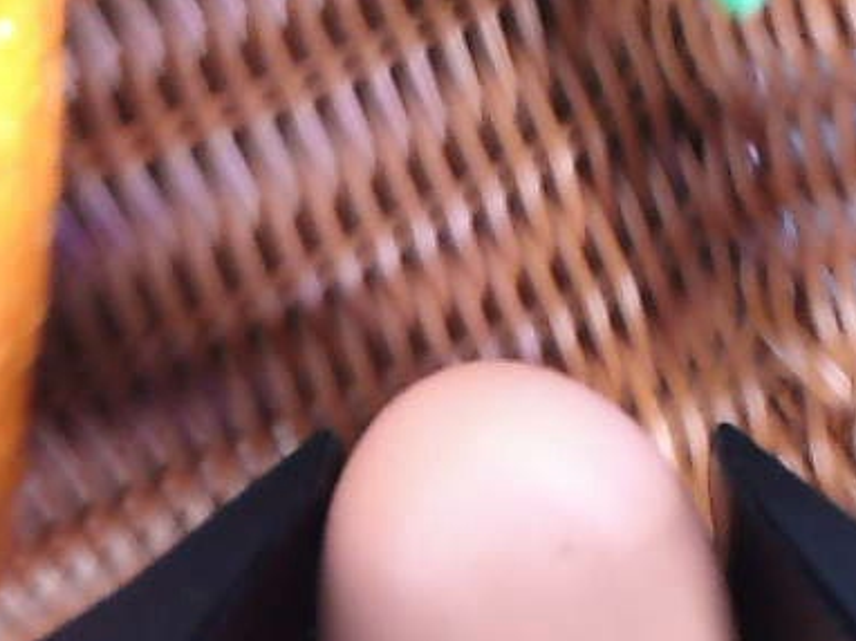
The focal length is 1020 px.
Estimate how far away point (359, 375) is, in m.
0.14
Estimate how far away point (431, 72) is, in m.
0.13
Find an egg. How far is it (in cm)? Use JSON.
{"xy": [520, 590], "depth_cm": 9.5}
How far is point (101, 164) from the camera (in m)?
0.13
